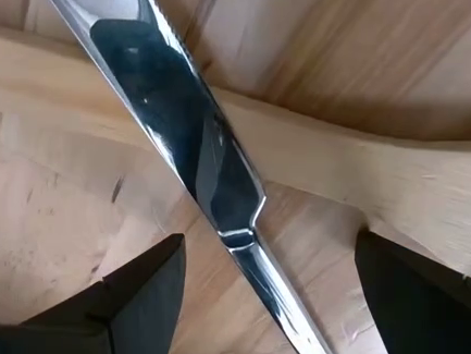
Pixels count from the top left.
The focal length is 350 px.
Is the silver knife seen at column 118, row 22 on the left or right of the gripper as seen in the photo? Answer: left
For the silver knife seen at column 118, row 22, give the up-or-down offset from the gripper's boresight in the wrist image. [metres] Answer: 0.062 m up
